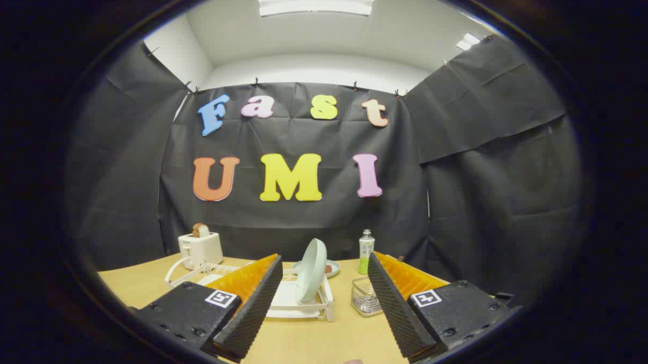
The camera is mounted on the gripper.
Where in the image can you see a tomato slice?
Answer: Not in this picture
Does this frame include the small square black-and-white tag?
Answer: Yes
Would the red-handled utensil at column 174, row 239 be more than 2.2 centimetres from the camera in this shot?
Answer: Not found
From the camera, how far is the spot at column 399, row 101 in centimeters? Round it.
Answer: 118
